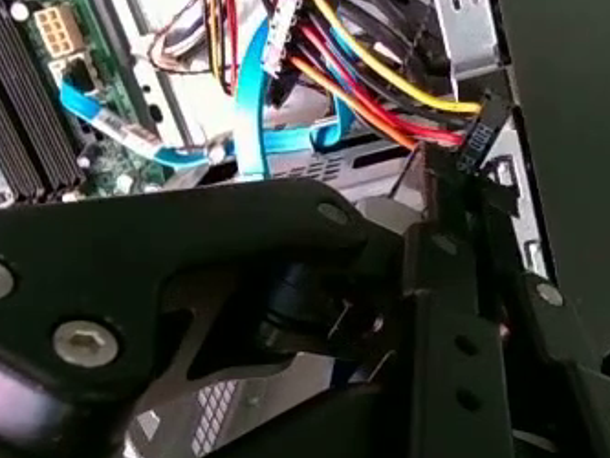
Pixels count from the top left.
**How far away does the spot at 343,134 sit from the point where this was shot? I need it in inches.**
10.0

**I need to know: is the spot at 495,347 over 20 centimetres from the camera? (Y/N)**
N

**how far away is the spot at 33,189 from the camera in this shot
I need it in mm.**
361

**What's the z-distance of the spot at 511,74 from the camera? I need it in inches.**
6.5

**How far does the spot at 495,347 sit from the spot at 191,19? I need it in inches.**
10.6

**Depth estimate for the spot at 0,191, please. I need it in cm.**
37.2

